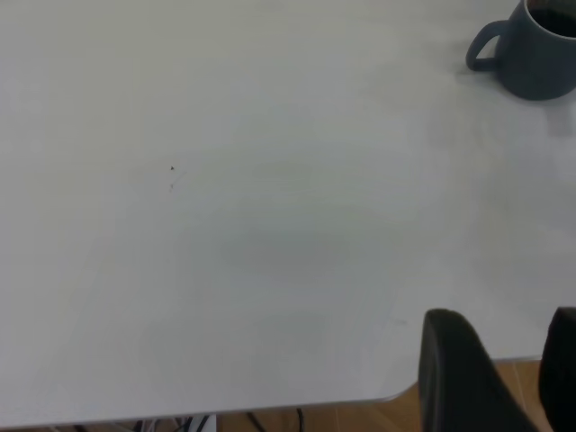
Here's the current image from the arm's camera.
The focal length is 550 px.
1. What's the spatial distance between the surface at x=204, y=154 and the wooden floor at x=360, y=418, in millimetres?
916mm
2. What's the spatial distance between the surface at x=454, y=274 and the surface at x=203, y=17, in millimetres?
394mm
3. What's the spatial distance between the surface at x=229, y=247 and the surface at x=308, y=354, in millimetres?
121mm
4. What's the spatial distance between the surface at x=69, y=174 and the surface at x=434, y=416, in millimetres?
529mm
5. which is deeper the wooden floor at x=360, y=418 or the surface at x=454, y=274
the wooden floor at x=360, y=418
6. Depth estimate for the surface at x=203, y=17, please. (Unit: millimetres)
627mm
